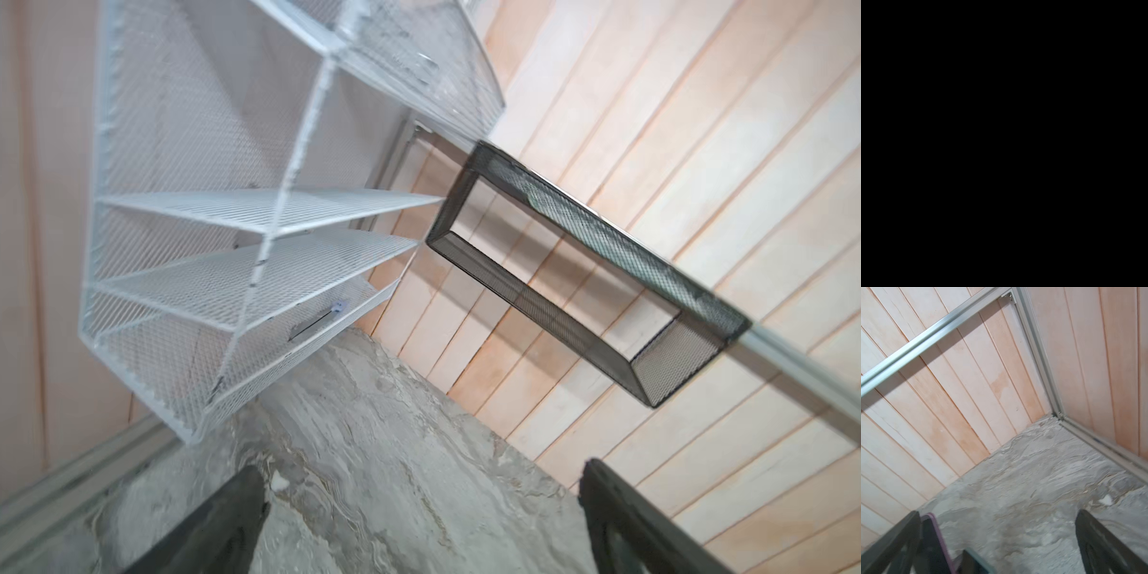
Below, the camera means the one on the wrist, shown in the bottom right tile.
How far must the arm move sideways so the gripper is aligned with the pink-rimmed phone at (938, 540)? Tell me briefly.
Probably 10.0 centimetres to the left.
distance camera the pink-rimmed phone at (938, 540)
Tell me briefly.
27.8 centimetres, roughly.
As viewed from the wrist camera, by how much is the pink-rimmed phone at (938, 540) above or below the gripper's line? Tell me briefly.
It's 20.2 centimetres down.
